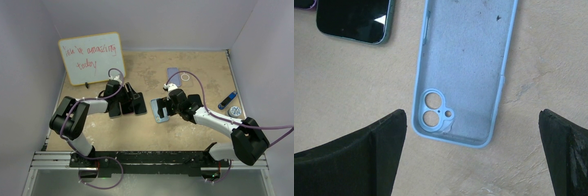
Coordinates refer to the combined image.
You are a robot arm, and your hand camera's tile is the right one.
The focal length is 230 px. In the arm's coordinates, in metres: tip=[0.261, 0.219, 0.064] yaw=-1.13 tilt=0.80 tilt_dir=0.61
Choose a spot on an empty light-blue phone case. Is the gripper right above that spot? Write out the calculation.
Empty light-blue phone case: at (469, 40)
Spot straight below the gripper: (484, 101)
Offset right in the image ≈ -0.012 m
Offset up in the image ≈ 0.053 m
Image right, in the arm's axes = (cos(yaw), sin(yaw)) = (cos(-1.13), sin(-1.13)) = (0.427, -0.904)
Image up, in the arm's axes = (-sin(yaw), cos(yaw)) = (0.904, 0.427)
Move = offset right * image right + offset up * image up = -0.012 * (0.427, -0.904) + 0.053 * (0.904, 0.427) = (0.043, 0.033) m
New position = tip + move = (0.261, 0.219) + (0.043, 0.033) = (0.304, 0.252) m
Distance to move = sqrt(0.043^2 + 0.033^2) = 0.054 m
Lined up (within 0.02 m)? 0.054 >= 0.02, so no
